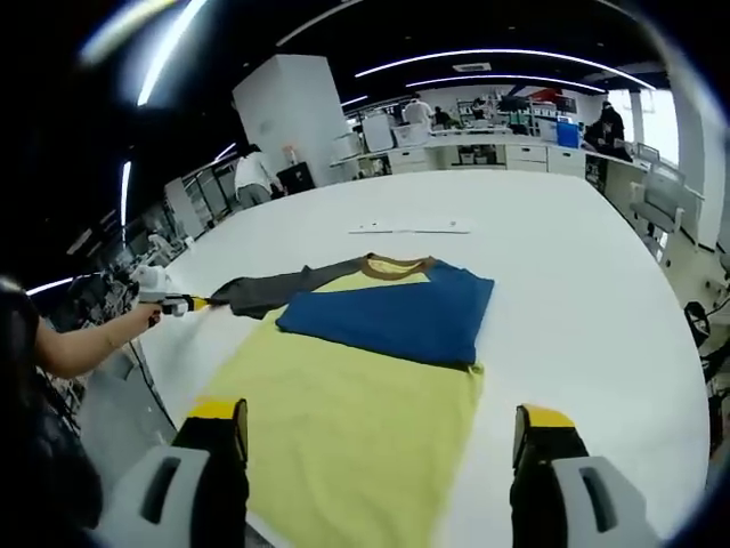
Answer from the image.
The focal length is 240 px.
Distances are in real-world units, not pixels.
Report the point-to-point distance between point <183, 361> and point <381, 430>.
42.9 centimetres.

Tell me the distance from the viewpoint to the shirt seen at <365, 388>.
24.7 centimetres.

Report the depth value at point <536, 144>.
149.2 centimetres.

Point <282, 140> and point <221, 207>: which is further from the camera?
Point <221, 207>.

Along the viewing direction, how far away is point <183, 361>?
36.1 centimetres.

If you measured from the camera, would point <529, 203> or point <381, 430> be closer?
Point <381, 430>.

